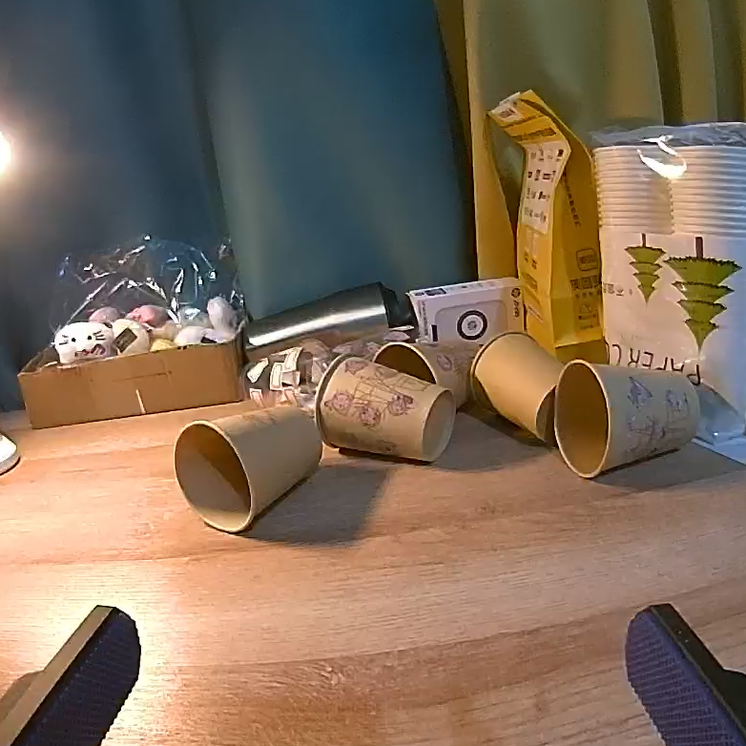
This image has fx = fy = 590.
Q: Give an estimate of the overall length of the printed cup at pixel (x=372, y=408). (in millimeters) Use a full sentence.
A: The true length of the printed cup at pixel (x=372, y=408), not its pixel size, is 99 mm.
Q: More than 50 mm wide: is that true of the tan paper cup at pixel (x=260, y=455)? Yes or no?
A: yes
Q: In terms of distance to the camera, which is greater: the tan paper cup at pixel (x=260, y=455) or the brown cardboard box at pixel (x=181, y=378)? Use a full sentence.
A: Depth comparison of the tan paper cup at pixel (x=260, y=455) and the brown cardboard box at pixel (x=181, y=378): the farther is the brown cardboard box.
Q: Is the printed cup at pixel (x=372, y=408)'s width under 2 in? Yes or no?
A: no
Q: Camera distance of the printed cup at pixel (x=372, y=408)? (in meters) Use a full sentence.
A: From the viewpoint of this photo, the printed cup at pixel (x=372, y=408) is 0.408 m away.
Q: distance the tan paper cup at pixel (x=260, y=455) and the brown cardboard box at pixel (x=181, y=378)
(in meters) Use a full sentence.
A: The distance from the tan paper cup at pixel (x=260, y=455) to the brown cardboard box at pixel (x=181, y=378) is 0.261 m.
